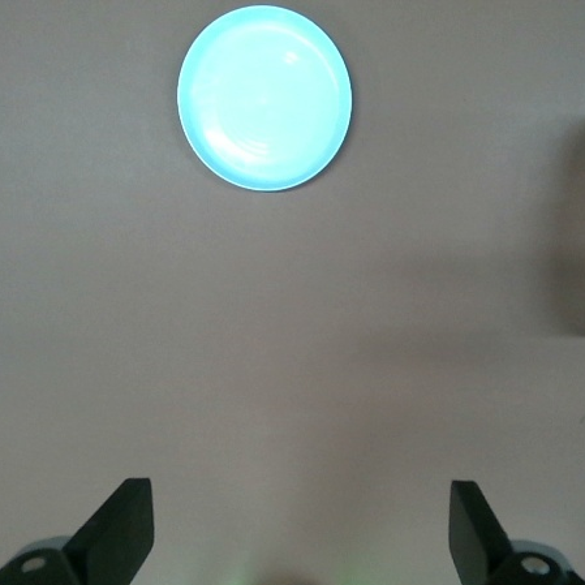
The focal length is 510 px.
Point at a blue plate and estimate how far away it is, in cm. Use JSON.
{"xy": [263, 81], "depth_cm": 54.4}
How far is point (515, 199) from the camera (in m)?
0.583
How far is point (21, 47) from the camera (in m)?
0.535
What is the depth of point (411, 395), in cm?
63.6
